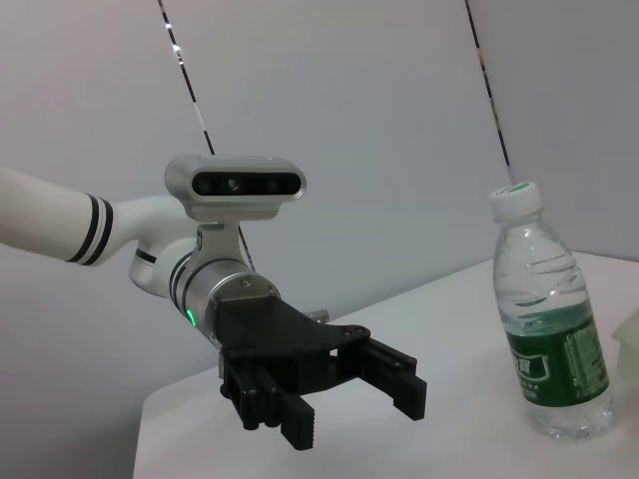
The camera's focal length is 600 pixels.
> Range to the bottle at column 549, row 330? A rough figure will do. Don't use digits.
forty-one centimetres
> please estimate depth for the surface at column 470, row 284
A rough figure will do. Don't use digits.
eighty-five centimetres
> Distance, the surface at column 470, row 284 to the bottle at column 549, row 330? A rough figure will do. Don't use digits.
forty-four centimetres
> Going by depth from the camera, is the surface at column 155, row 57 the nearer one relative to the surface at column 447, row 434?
no
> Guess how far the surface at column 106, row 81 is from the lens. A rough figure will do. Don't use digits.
seventy-eight centimetres
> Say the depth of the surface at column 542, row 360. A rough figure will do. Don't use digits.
forty-one centimetres
